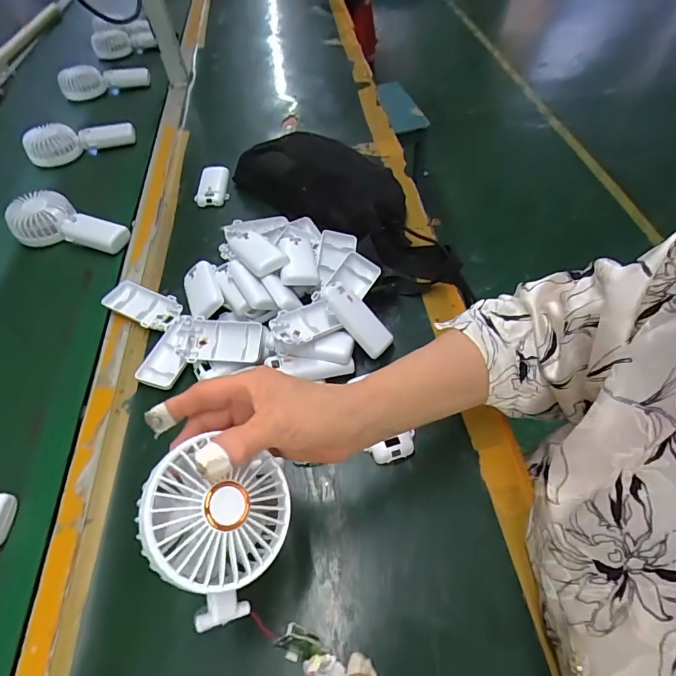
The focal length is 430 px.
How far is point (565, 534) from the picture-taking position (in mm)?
270

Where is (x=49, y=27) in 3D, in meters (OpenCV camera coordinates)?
(-0.756, -0.813, 1.132)

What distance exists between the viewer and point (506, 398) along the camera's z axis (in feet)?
1.208

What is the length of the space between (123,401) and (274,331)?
179 millimetres

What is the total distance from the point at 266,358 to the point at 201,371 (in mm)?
73

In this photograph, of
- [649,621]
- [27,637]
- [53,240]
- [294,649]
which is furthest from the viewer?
[53,240]

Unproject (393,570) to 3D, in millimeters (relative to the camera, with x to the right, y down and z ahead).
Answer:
(46, 191, 355)

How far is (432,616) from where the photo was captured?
332 mm

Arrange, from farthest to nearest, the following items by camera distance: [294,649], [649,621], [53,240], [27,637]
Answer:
[53,240] > [27,637] > [294,649] > [649,621]

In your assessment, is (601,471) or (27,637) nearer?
(601,471)

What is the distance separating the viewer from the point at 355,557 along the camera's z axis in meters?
0.362

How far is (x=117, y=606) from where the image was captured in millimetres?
345

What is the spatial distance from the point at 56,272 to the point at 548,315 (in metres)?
0.648

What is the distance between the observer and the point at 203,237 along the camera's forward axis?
64.0 cm

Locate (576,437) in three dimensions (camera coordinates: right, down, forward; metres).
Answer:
(0.158, 0.066, 0.288)

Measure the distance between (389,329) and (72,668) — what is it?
0.406m

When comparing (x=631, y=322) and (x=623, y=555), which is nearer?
(x=623, y=555)

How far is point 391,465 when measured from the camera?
408 mm

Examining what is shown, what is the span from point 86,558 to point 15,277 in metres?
0.454

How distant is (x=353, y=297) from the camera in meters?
0.486

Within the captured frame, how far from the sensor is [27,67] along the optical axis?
1.161 m

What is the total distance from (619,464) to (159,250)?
1.882 ft

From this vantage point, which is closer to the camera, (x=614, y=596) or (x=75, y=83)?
(x=614, y=596)
